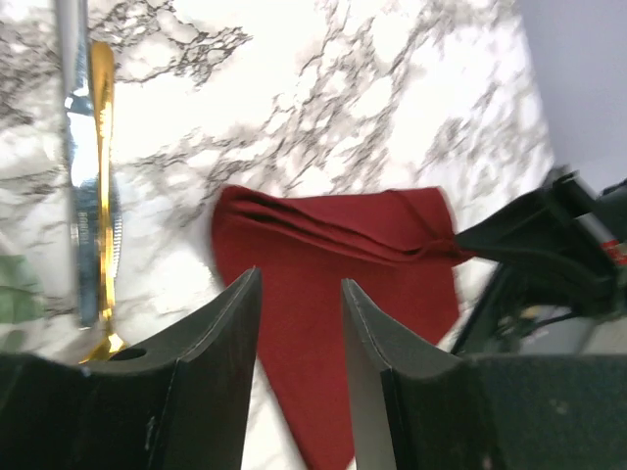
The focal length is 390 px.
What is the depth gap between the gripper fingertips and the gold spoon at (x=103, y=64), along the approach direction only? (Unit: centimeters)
Along where the gripper points, the separation between its tips and the gold spoon at (x=103, y=64) is 11.9 centimeters.

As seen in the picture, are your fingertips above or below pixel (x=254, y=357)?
In the picture, the fingertips are above pixel (x=254, y=357).

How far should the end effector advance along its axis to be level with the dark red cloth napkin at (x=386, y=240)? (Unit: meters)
The approach depth from the fingertips to the dark red cloth napkin at (x=386, y=240) is about 0.139 meters.

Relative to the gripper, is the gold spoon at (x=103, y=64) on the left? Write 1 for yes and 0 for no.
1

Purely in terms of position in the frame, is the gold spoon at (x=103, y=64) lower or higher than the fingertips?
The gold spoon at (x=103, y=64) is higher in the frame.

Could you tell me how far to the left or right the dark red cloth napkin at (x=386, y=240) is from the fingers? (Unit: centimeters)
Measured left/right from the fingertips, the dark red cloth napkin at (x=386, y=240) sits 7.0 centimeters to the right.

